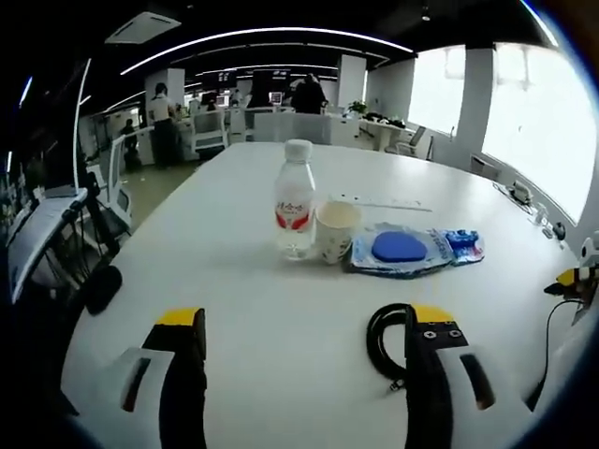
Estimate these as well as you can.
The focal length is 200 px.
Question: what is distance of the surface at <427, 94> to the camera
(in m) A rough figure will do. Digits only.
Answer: 2.8

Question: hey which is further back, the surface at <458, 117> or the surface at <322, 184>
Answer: surface at <458, 117>

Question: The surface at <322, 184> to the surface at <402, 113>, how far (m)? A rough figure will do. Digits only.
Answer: 4.7

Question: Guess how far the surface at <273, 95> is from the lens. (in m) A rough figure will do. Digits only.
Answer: 2.8

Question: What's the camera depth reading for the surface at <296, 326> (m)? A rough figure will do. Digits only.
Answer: 0.2

